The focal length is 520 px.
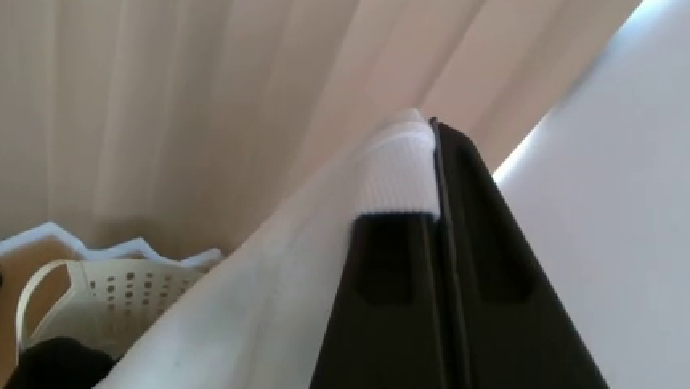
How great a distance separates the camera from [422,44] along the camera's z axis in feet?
2.837

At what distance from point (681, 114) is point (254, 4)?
0.660m

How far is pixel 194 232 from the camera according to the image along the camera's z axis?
4.325 feet

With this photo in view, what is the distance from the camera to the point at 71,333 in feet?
3.369

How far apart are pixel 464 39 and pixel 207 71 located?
1.473 feet

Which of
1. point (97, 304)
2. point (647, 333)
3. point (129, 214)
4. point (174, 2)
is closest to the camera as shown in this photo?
point (647, 333)

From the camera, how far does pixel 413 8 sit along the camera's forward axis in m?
0.811

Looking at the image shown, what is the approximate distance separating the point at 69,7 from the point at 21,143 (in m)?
0.373

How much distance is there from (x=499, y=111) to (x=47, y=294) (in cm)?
86.7

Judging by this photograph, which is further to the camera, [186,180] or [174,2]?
[186,180]

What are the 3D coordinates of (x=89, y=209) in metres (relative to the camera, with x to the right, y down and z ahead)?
(-0.573, 0.032, 1.225)

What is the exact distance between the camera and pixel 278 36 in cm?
86.3

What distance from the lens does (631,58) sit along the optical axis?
0.811m

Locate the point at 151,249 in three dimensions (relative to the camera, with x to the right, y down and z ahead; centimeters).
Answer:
(-48.6, 13.8, 137.6)

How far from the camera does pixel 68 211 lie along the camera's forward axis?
4.221 ft

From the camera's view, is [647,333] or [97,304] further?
[97,304]

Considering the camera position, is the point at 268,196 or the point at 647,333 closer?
the point at 647,333

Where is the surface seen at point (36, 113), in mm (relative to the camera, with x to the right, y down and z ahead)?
(-597, -160, 1049)

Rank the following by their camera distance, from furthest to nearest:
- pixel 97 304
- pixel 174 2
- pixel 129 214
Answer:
pixel 129 214, pixel 97 304, pixel 174 2

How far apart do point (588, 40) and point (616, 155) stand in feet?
0.676

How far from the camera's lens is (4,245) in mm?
1285

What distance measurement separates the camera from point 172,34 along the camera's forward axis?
2.854 ft

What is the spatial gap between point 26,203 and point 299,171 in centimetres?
63.8
